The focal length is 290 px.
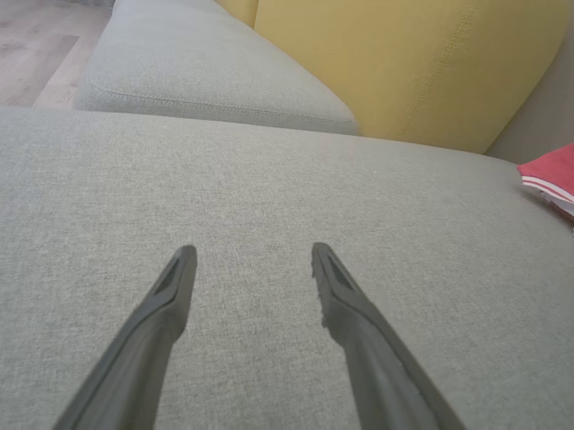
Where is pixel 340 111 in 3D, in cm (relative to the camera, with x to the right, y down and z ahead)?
(11.1, -21.8, 64.6)

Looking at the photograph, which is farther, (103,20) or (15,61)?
(103,20)

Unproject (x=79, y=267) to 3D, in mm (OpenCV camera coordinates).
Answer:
(-108, 28, 140)

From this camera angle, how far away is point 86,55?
1501mm

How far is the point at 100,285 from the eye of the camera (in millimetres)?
136

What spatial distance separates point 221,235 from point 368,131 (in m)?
0.60

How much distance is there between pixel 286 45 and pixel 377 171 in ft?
3.08

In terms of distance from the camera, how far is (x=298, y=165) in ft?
0.95

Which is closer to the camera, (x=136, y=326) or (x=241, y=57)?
(x=136, y=326)

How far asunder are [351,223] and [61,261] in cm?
19.5

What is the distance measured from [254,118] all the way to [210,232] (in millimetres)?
394

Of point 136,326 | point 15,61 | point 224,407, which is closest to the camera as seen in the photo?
point 136,326

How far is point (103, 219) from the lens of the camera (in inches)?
6.65

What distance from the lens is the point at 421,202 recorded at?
0.973ft

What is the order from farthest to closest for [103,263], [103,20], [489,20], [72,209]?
[103,20]
[489,20]
[72,209]
[103,263]

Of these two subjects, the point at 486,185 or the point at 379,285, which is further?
the point at 486,185

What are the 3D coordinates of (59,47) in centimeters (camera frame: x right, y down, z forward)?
(-127.0, -94.9, 149.7)

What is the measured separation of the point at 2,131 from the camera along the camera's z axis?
0.22 meters

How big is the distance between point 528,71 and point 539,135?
5.78 inches

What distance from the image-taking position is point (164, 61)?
0.52 meters

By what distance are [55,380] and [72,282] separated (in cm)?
4.7

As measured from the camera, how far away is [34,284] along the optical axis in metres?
0.13

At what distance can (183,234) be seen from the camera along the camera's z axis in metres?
0.18
